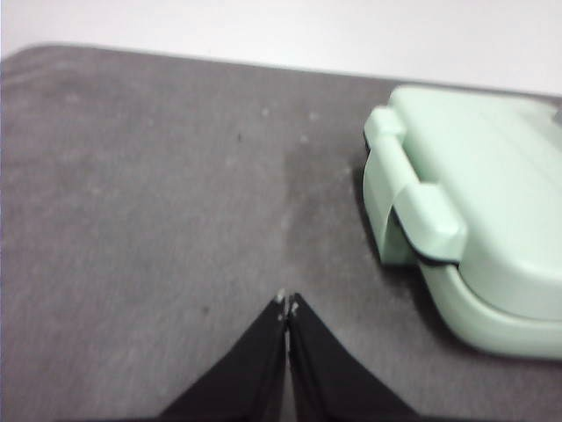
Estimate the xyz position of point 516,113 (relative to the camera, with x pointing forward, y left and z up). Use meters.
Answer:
(0.351, -0.201, 0.085)

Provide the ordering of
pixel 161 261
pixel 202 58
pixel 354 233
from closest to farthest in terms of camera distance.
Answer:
pixel 161 261 < pixel 354 233 < pixel 202 58

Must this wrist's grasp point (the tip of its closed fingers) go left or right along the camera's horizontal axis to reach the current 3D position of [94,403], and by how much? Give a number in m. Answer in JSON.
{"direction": "left", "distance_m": 0.099}

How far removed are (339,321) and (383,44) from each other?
0.557 meters

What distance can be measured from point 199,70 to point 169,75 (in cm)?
5.4

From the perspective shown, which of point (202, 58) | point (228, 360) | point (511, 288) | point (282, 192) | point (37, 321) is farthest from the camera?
point (202, 58)

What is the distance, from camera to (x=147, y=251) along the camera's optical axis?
11.52 inches

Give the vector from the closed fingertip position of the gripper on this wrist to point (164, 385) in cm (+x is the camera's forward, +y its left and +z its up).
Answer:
(9.1, 6.7, -6.3)

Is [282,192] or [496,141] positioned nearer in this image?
[496,141]

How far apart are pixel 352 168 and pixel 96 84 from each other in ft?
1.214

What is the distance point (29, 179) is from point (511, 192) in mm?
376

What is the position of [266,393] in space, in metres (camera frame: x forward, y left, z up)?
(0.083, 0.004, -0.038)

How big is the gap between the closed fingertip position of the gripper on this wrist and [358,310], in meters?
0.157

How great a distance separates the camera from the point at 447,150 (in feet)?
0.916

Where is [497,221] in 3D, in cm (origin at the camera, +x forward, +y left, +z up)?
(21.7, -11.4, -0.5)

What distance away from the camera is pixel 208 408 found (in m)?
0.069

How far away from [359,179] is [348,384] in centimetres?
34.5

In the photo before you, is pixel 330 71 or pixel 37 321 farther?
pixel 330 71

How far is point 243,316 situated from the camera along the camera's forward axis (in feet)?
0.839

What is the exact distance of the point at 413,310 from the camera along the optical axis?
10.75 inches

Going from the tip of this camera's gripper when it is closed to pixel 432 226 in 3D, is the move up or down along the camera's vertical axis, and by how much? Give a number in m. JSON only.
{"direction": "up", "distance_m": 0.021}

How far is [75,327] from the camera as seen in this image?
0.777ft

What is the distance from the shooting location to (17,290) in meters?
0.253

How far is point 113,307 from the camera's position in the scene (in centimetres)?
25.1

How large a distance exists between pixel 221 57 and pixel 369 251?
0.496m

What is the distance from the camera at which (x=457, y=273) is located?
226mm

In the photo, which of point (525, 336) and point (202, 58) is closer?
point (525, 336)
